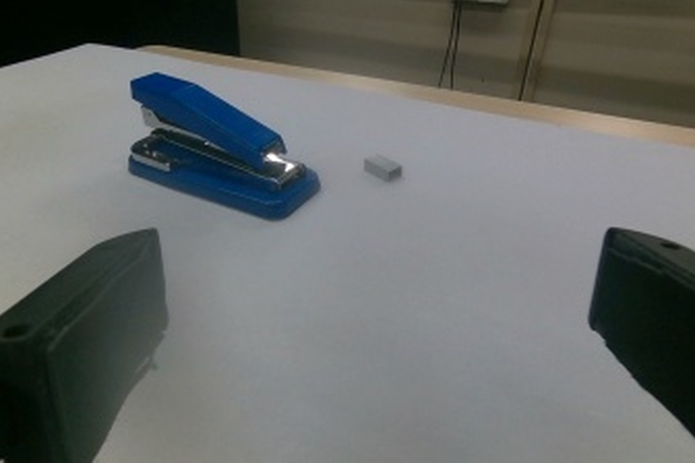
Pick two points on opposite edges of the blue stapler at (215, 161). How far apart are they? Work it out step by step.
Actual size ~ 5.9 cm
Endpoints: (203, 198), (233, 107)
Apparent size = sqrt((233 - 203)**2 + (198 - 107)**2) = 96 px
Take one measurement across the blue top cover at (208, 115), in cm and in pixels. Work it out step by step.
Actual size ~ 2.6 cm
Endpoints: (198, 135), (217, 98)
Apparent size = sqrt((217 - 198)**2 + (135 - 98)**2) = 42 px
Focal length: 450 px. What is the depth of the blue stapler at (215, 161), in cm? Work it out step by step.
Depth = focal length * actual size / apparent size = 450 * 5.9 / 96 = 27.7 cm
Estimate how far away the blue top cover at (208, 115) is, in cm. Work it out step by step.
Depth = focal length * actual size / apparent size = 450 * 2.6 / 42 = 27.9 cm
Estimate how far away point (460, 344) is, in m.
0.186
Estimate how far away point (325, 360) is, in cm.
18.0
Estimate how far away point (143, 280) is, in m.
0.082
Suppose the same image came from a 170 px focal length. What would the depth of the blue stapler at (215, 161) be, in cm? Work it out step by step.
Depth = focal length * actual size / apparent size = 170 * 5.9 / 96 = 10.4 cm
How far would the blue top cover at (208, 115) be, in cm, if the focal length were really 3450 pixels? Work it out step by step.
Depth = focal length * actual size / apparent size = 3450 * 2.6 / 42 = 213.6 cm
